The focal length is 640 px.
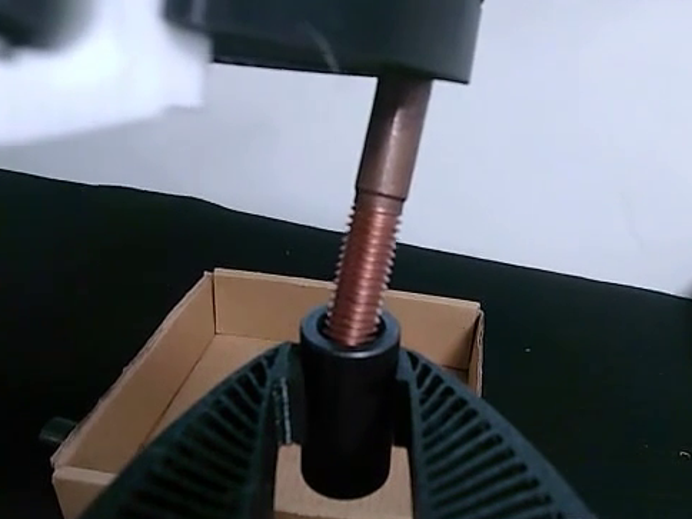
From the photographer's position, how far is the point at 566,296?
45.4cm

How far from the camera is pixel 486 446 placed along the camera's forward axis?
9.9 cm

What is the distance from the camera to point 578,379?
36.5 cm

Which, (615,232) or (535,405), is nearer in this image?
(535,405)

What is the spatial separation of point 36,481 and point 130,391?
0.174ft

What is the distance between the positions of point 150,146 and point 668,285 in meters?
0.427

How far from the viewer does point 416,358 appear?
12.7 centimetres

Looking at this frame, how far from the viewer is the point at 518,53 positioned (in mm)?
425

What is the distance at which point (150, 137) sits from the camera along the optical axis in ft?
1.819

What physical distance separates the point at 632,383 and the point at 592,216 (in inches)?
5.45

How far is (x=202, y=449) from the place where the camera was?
98 millimetres

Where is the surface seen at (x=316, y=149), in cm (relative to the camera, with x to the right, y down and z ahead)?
(-2.3, -8.6, 50.7)

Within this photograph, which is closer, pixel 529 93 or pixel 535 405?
pixel 535 405

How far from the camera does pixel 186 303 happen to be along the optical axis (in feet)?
1.168

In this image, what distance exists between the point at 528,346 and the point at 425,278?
0.103 m

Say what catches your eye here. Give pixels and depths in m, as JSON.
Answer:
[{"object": "black sleeve", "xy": [348, 411], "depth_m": 0.121}, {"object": "cardboard box", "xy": [152, 382], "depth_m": 0.318}]

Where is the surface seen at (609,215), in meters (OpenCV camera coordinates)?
(0.189, -0.032, 0.450)

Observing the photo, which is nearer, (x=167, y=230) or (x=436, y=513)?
(x=436, y=513)
